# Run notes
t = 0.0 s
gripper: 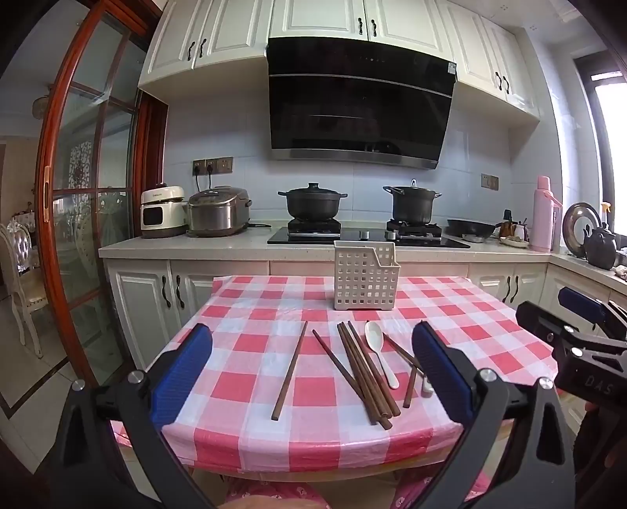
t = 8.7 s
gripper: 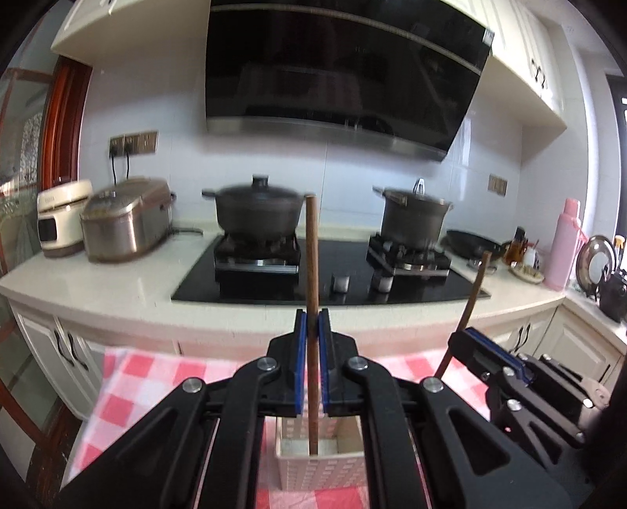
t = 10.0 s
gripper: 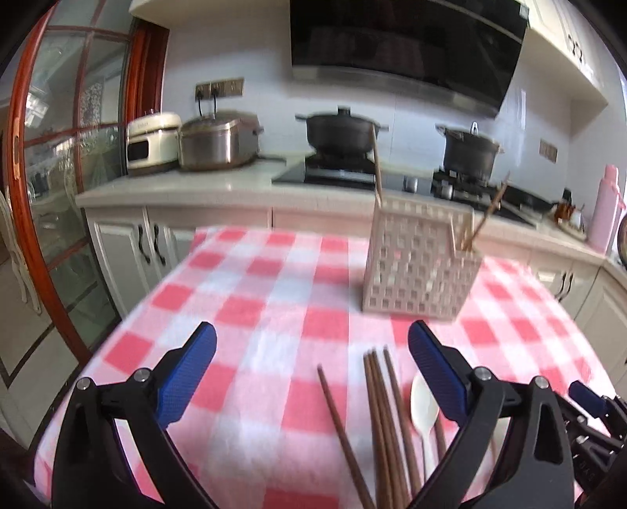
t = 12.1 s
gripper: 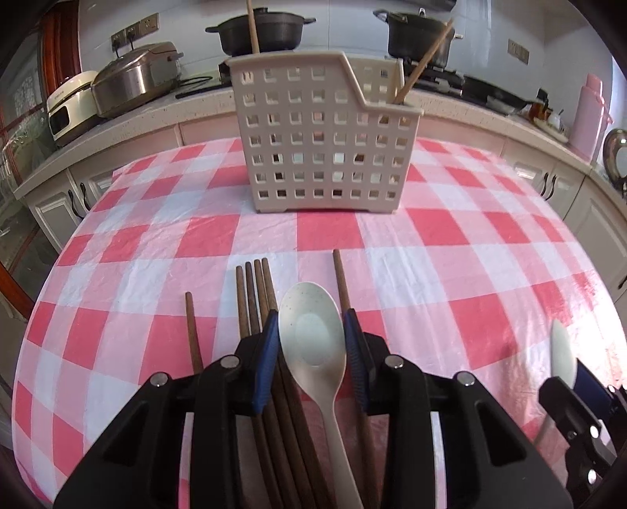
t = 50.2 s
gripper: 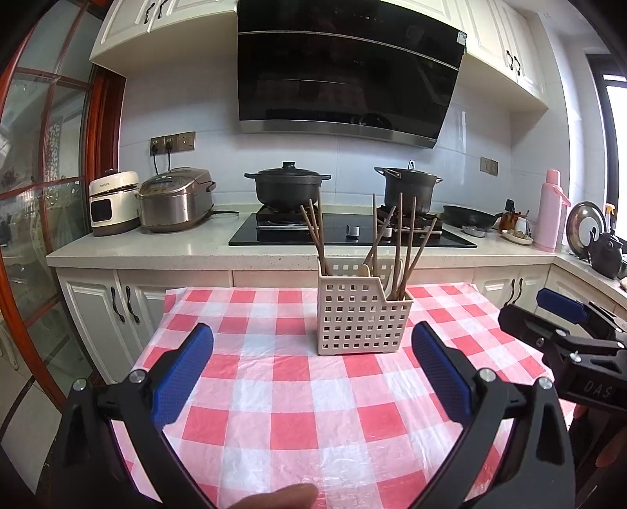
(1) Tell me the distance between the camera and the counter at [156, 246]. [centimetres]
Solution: roughly 59.7 centimetres
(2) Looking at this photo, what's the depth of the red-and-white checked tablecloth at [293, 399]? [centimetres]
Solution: roughly 29.1 centimetres
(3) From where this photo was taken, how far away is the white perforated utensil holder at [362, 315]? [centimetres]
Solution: roughly 35.1 centimetres
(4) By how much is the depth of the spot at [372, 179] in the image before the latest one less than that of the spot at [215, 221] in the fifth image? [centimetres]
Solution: 68.8 centimetres
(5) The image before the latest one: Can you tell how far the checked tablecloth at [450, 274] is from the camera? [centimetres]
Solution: roughly 18.0 centimetres
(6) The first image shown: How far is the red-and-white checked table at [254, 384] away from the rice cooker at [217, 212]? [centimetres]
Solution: roughly 80.1 centimetres
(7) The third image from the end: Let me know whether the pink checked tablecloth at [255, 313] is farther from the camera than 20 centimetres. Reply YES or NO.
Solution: YES
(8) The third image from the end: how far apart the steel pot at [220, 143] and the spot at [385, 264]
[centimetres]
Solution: roughly 65.5 centimetres
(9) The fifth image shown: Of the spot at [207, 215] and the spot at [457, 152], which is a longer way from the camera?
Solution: the spot at [457, 152]
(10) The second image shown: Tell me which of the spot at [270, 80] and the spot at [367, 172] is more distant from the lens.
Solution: the spot at [367, 172]
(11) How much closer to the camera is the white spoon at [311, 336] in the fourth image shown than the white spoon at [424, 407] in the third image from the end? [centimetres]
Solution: 5.2 centimetres
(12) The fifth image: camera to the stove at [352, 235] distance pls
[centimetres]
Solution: roughly 68.3 centimetres
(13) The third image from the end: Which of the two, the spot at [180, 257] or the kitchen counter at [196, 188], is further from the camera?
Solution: the spot at [180, 257]
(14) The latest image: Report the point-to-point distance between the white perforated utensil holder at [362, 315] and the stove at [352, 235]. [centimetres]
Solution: roughly 36.7 centimetres
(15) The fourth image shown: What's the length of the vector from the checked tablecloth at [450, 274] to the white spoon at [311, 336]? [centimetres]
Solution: roughly 13.1 centimetres
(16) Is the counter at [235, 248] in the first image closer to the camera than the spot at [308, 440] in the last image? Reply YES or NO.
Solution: NO
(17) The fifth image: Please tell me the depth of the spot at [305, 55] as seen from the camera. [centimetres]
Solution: roughly 66.2 centimetres
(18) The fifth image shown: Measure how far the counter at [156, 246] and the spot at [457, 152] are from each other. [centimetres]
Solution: roughly 147.2 centimetres
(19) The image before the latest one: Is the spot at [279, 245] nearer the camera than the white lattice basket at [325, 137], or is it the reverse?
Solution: the white lattice basket at [325, 137]
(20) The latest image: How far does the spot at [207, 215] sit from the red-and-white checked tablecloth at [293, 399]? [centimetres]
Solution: roughly 84.1 centimetres
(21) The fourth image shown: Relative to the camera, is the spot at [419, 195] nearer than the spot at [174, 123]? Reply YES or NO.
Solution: YES
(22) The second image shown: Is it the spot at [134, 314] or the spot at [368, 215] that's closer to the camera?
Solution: the spot at [134, 314]
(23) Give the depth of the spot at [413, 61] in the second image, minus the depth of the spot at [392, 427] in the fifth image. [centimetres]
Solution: 28.3 centimetres
